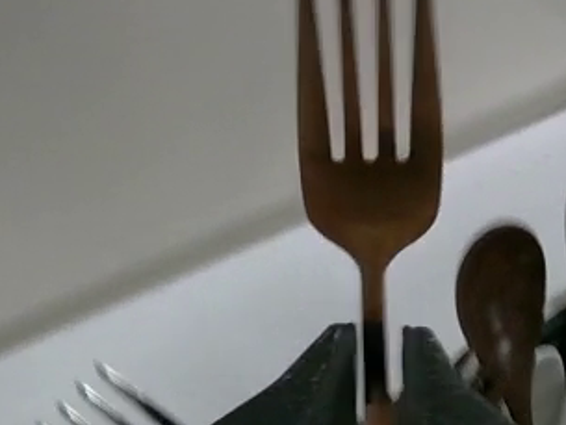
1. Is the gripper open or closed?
Closed around an object's handle.
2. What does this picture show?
A gripper with dark fingers holds a copper-brown fork upright, with a brown spoon and the tines of another fork visible nearby.
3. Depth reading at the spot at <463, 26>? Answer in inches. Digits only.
18.5
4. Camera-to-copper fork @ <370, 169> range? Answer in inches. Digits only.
6.0
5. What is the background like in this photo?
The background is a plain, pale white and grey surface with a slanted edge running across it.
